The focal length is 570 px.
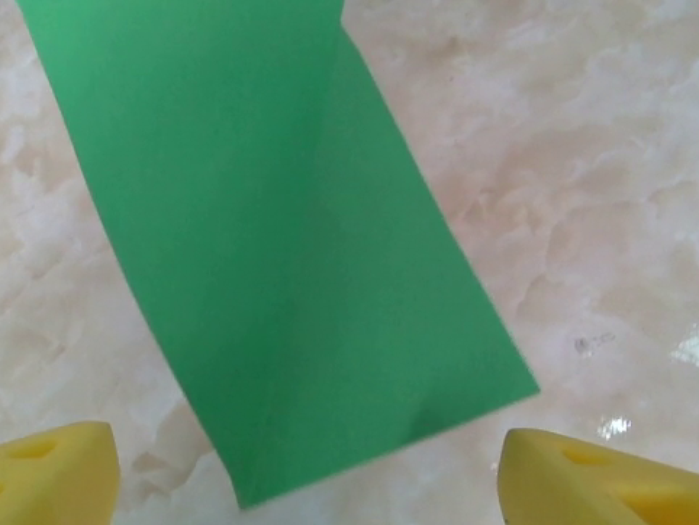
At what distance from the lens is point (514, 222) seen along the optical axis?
0.239 metres

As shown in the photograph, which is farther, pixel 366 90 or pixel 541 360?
pixel 366 90

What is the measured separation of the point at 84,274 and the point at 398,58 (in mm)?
186

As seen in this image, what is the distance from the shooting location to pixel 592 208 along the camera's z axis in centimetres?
23.6

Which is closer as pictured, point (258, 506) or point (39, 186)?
point (258, 506)

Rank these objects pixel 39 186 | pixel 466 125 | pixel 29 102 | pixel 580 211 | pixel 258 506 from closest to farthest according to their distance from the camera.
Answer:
1. pixel 258 506
2. pixel 580 211
3. pixel 466 125
4. pixel 39 186
5. pixel 29 102

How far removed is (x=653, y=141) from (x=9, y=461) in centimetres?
25.2

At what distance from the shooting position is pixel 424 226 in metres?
0.243

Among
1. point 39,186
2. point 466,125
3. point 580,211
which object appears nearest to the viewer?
point 580,211

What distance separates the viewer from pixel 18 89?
0.322 m

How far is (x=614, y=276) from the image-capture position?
0.224m

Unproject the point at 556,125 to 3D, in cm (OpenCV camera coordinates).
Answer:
(8.9, -5.9, 25.2)

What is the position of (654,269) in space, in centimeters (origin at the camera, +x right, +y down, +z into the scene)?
(11.4, 0.2, 22.2)

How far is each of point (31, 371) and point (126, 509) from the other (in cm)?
8.0

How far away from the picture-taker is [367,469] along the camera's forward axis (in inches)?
8.36

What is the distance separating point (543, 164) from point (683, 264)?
0.213ft

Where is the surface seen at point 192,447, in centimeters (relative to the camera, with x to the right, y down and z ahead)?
(-6.3, 7.4, 22.5)

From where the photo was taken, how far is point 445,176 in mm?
252

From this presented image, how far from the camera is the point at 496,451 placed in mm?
207

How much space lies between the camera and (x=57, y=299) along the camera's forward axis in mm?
262

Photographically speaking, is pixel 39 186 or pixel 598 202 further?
pixel 39 186

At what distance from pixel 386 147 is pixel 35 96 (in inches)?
8.39

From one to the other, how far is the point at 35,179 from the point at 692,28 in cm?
32.7
